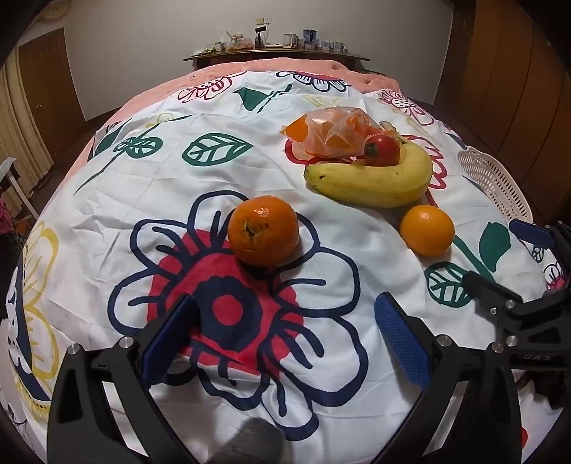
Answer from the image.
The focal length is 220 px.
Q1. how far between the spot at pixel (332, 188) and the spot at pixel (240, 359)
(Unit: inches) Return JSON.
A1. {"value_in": 4.7}

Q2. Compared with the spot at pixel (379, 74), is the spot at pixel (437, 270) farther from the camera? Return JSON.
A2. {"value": false}

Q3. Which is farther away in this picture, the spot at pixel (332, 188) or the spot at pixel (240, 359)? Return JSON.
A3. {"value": "spot at pixel (332, 188)"}

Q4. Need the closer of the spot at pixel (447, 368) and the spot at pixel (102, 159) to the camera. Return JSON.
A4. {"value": "spot at pixel (447, 368)"}

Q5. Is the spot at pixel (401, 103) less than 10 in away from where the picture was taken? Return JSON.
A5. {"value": false}

